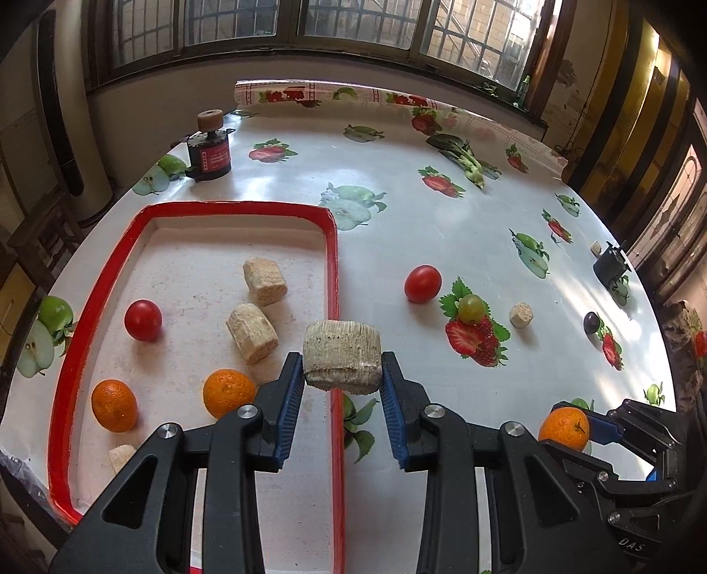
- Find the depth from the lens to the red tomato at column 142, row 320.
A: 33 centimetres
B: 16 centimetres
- B
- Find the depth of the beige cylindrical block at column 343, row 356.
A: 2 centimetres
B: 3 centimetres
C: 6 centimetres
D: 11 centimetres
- D
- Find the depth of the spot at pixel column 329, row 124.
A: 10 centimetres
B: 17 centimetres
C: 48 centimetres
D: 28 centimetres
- C
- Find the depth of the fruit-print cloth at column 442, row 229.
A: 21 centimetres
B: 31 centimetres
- B
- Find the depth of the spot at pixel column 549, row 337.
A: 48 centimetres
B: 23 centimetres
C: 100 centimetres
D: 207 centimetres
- B
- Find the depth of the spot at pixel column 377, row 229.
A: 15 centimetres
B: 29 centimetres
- B
